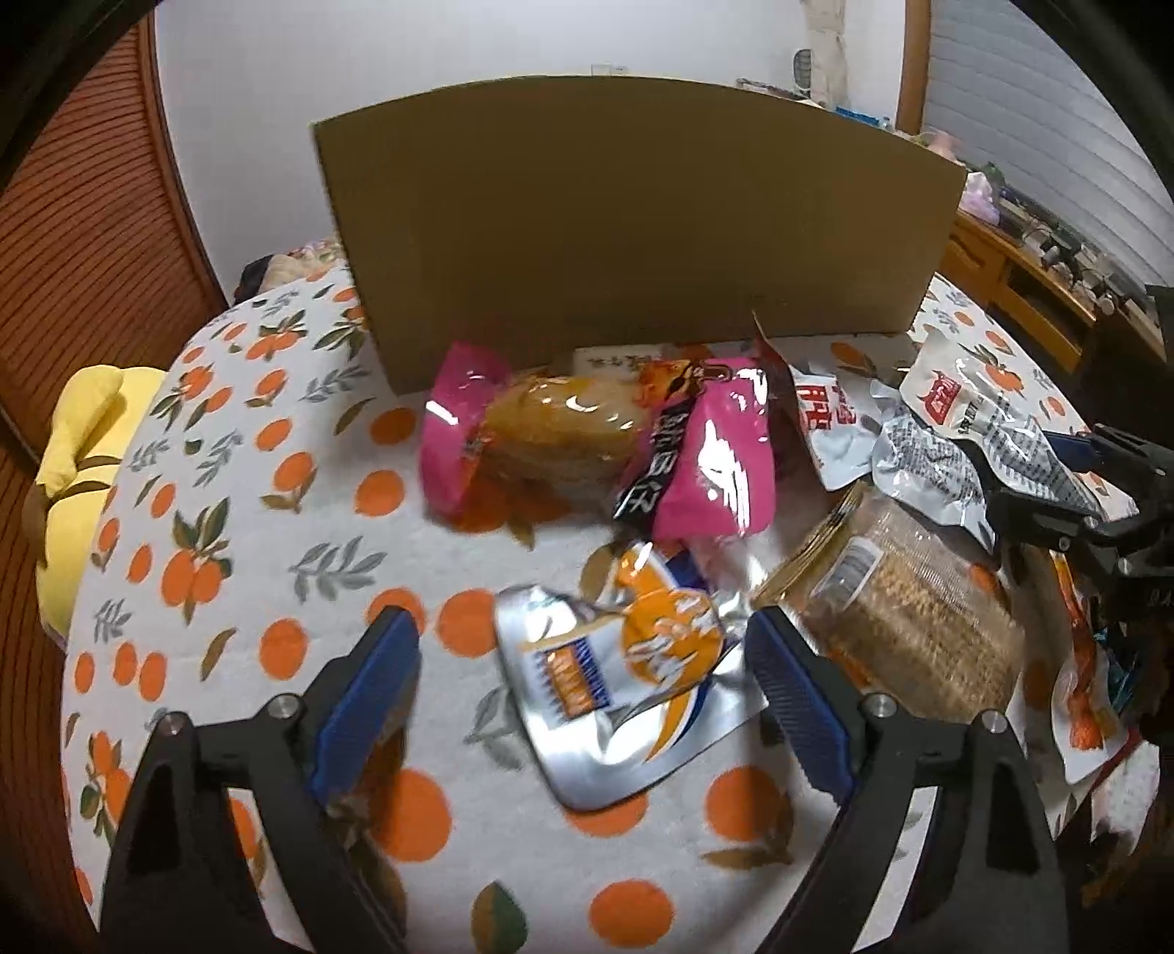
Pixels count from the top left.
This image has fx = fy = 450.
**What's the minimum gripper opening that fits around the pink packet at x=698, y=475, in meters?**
0.040 meters.

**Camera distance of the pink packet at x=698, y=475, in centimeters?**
12.4 centimeters.

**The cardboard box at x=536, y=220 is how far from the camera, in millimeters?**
136 millimeters.

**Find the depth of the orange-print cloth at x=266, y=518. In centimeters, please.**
14.5 centimeters.

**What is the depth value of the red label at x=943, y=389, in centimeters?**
14.5 centimeters.

